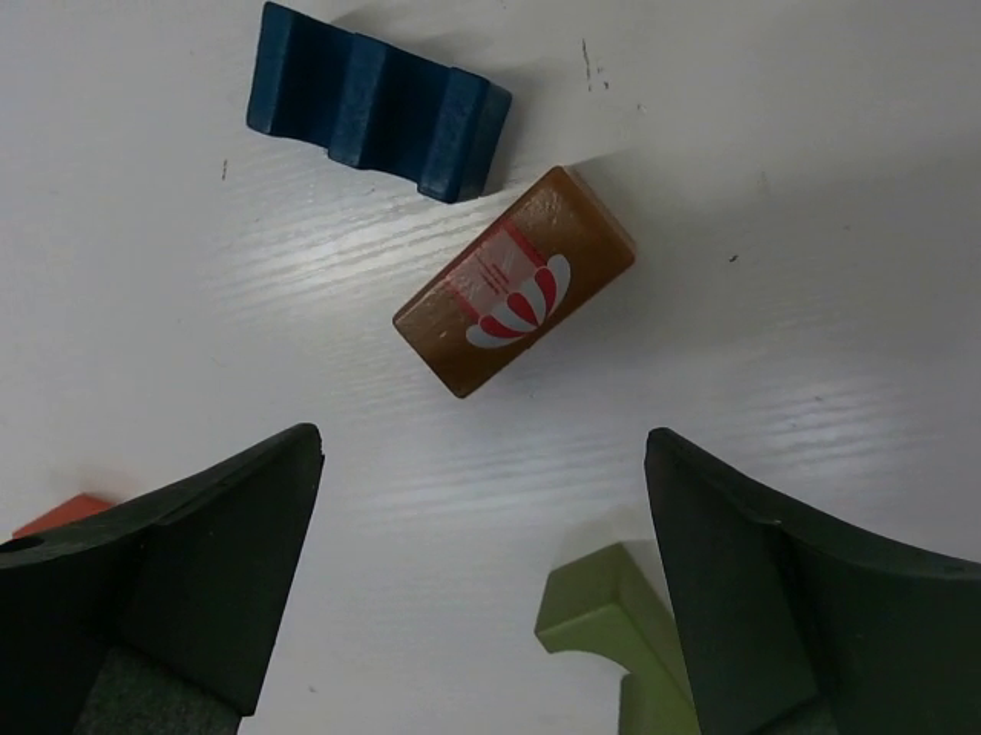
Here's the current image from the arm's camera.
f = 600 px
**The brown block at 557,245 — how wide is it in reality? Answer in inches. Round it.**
1

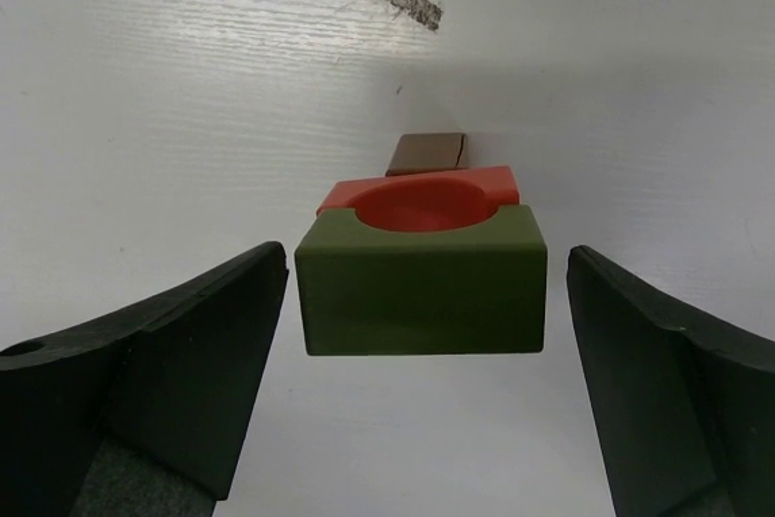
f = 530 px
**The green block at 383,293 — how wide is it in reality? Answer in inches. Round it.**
1

